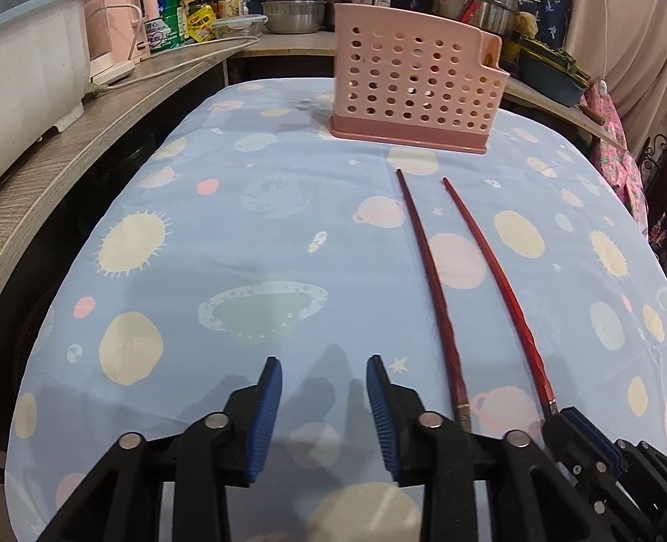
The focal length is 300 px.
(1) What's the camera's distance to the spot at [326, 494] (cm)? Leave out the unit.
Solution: 10.8
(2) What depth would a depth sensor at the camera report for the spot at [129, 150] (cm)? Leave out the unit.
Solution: 39.7
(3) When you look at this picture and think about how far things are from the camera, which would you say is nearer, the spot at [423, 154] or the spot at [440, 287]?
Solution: spot at [440, 287]
